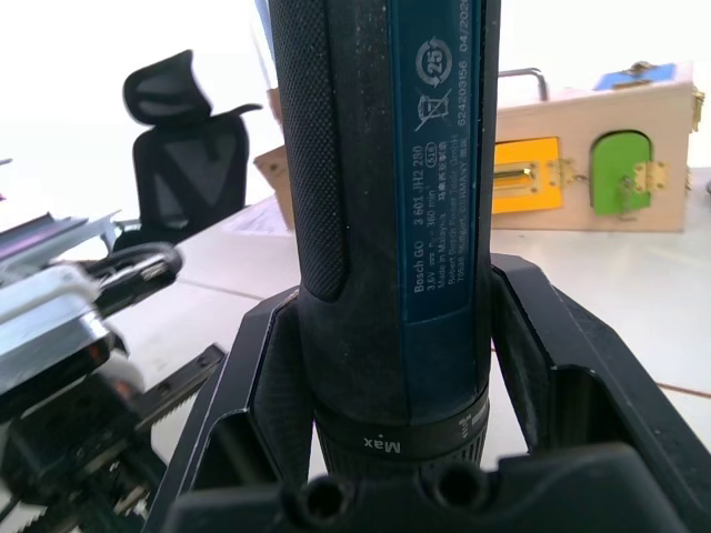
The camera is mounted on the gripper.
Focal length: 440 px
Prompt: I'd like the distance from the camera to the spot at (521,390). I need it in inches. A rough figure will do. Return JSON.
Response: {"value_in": 3}

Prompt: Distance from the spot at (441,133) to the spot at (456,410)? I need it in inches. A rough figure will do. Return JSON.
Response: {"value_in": 2}

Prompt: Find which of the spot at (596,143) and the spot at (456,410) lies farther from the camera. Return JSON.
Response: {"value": "spot at (596,143)"}

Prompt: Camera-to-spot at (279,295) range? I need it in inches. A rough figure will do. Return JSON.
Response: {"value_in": 3}

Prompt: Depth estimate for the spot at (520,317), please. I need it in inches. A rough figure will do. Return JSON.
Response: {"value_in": 3}

